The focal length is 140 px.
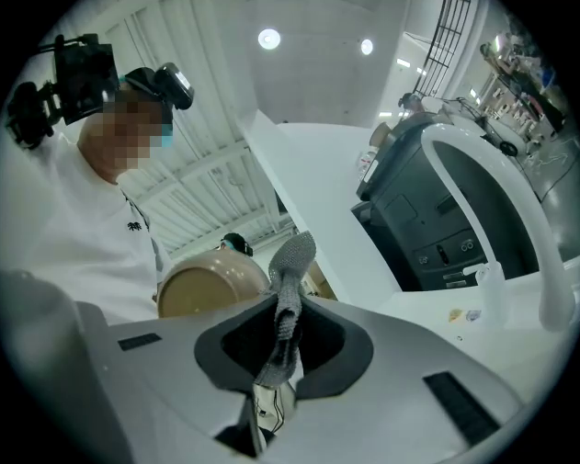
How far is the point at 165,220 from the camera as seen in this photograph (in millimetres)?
1941

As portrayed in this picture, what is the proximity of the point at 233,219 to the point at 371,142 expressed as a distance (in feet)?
9.76

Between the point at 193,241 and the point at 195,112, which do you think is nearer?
the point at 195,112

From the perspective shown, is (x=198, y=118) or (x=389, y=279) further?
(x=198, y=118)

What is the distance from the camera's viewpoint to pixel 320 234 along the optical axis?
62.4 cm

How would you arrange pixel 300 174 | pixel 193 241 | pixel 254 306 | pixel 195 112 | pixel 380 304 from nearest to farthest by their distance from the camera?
pixel 254 306 → pixel 380 304 → pixel 300 174 → pixel 195 112 → pixel 193 241

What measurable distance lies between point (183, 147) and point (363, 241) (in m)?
2.02

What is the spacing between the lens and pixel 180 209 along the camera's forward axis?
1.98 metres

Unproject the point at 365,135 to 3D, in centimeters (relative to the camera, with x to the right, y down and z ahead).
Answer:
(154.5, -196.1, 228.8)

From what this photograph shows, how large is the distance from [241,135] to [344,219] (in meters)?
1.72

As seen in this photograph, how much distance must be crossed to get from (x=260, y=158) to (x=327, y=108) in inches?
172.88

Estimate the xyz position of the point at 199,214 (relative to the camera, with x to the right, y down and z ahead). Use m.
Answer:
(-1.684, -0.322, 2.317)

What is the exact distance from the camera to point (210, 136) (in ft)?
4.36

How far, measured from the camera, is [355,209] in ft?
3.32

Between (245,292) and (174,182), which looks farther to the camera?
(174,182)

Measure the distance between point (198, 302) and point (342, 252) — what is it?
23.21 inches

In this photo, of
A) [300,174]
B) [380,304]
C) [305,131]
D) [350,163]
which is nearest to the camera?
[380,304]

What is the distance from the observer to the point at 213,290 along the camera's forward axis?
8.5 cm

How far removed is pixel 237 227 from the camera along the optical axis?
9.700 feet

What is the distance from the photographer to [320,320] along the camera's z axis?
2.88 inches

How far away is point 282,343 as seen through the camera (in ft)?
0.26

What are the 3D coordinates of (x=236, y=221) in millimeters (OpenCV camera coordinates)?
(-1185, -223, 2964)

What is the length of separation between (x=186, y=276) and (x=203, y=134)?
6.301ft
